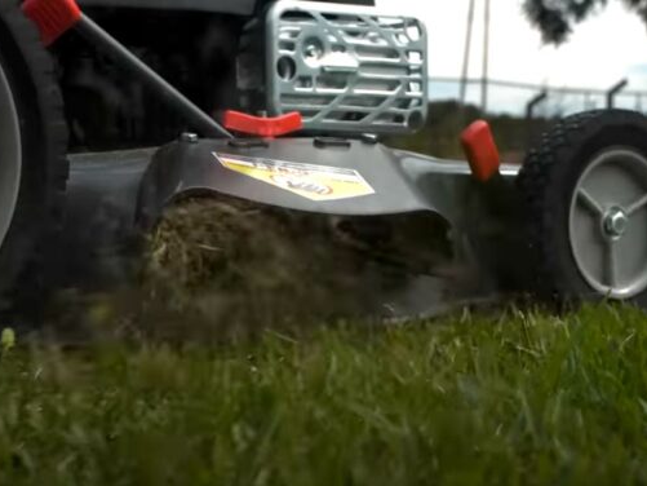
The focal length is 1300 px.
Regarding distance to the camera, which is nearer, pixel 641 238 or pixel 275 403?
pixel 275 403

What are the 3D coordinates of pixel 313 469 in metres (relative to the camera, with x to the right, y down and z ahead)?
(-0.01, 0.21, 1.18)

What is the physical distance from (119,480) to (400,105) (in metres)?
1.28

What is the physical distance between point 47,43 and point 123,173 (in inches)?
9.3

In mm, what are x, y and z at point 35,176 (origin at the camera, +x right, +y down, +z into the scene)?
(-389, -90, 1755)

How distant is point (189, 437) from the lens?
1286 millimetres

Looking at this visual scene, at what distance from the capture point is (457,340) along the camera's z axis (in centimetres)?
196

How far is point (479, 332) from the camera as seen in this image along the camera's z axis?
204 cm

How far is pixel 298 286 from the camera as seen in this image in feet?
6.66

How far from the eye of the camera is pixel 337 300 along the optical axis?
2106mm

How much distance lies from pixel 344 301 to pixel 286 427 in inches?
31.3

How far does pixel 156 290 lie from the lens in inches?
74.8

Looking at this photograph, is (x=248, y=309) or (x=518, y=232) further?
(x=518, y=232)

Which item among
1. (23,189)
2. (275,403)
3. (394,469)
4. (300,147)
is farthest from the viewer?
(300,147)

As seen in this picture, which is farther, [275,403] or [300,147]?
[300,147]

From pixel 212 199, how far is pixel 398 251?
0.41 metres

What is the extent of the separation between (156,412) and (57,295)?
0.54 meters

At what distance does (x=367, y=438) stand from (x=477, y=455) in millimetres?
115

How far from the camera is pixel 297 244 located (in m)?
2.05

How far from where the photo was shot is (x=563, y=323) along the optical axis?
80.1 inches

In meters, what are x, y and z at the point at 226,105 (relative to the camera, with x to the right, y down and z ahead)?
(-0.18, -0.25, 2.41)

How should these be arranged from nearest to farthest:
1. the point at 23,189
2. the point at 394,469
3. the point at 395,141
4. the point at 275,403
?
the point at 394,469 < the point at 275,403 < the point at 23,189 < the point at 395,141

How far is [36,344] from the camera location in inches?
70.4
